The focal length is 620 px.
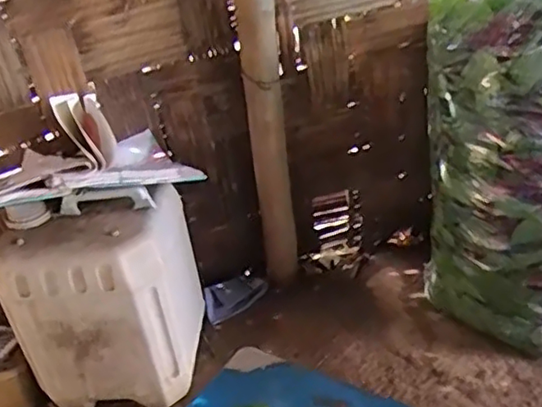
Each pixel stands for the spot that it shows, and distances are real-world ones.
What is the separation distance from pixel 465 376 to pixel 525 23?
560mm

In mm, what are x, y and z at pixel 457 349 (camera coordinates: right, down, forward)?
(327, 259, 1089)

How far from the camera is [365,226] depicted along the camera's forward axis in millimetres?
1354

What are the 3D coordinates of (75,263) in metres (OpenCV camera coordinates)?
(-0.282, 0.087, 0.886)

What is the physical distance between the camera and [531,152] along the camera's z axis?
944 mm

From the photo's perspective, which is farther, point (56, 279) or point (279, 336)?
point (279, 336)

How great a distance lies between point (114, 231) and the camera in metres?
0.911

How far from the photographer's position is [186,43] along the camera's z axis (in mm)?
1076

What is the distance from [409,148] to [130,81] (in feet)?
1.837

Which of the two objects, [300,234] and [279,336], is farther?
[300,234]

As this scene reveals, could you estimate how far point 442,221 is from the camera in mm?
1107

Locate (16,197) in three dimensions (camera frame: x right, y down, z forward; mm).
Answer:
(-365, -8, 884)

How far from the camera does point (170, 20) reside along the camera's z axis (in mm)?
1077

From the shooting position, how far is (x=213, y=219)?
123.4 cm

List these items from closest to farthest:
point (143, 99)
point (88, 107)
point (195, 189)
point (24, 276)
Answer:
point (24, 276) < point (88, 107) < point (143, 99) < point (195, 189)

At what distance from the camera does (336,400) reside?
26.00 inches

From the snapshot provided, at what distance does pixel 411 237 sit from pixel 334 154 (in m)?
0.340

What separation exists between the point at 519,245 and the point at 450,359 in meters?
0.231

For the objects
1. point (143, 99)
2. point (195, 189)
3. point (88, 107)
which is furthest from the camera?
point (195, 189)

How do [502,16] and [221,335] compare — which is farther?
[221,335]

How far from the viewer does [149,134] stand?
113.2cm

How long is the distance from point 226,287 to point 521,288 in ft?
1.876

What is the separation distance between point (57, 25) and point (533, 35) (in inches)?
28.58
